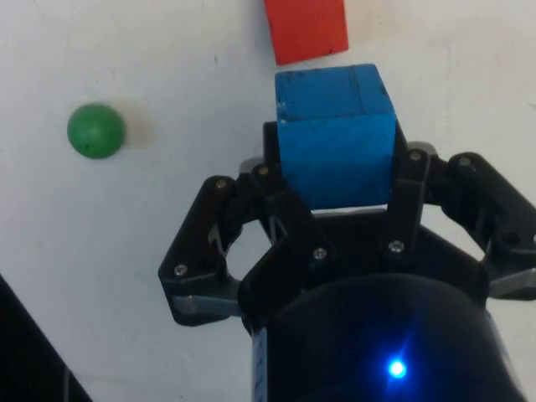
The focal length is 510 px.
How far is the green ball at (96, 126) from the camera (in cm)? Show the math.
True size ≈ 4.3 cm
Endpoints: (96, 103), (96, 158)
Apparent size = 158 - 103 = 55 px
Depth = focal length * true size / apparent size = 510 * 4.3 / 55 = 39.9 cm
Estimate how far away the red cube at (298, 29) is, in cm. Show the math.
True size ≈ 4.9 cm
Endpoints: (270, 33), (346, 23)
Apparent size = sqrt((346 - 270)^2 + (33 - 23)^2) = 77 px
Depth = focal length * true size / apparent size = 510 * 4.9 / 77 = 32.5 cm
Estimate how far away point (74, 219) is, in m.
0.497
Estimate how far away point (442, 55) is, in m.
0.387
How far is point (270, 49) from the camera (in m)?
0.389
